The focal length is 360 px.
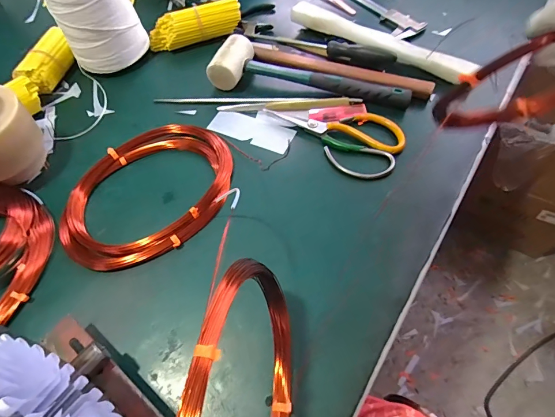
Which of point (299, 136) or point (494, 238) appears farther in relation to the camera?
point (494, 238)

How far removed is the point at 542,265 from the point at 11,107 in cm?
145.3

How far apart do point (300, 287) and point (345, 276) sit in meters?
0.05

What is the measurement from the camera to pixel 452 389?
0.99 metres

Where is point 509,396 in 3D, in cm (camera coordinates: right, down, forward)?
(63.9, 51.6, 97.9)

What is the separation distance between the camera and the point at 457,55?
0.52 meters

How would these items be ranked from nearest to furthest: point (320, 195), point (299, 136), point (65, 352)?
1. point (65, 352)
2. point (320, 195)
3. point (299, 136)

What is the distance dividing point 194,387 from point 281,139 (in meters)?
0.35

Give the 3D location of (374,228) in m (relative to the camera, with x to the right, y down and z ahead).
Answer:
(0.109, 0.022, 0.399)

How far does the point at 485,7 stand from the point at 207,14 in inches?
16.63

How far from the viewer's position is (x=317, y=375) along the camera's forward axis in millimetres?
328

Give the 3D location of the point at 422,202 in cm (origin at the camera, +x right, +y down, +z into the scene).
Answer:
(17.4, -0.7, 42.6)

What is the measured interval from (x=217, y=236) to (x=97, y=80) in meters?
0.37

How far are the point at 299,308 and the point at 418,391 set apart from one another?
32.76 inches

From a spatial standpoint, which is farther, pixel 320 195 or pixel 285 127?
pixel 285 127

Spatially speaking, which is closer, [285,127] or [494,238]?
[285,127]

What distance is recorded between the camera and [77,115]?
1.753 ft

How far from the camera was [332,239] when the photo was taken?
0.40m

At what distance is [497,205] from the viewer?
1.06 m

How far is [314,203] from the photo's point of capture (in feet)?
1.40

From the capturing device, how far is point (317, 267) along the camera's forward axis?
38.4cm

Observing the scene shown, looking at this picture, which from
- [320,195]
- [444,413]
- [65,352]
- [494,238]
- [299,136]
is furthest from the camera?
[494,238]

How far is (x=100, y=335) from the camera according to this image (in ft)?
1.18
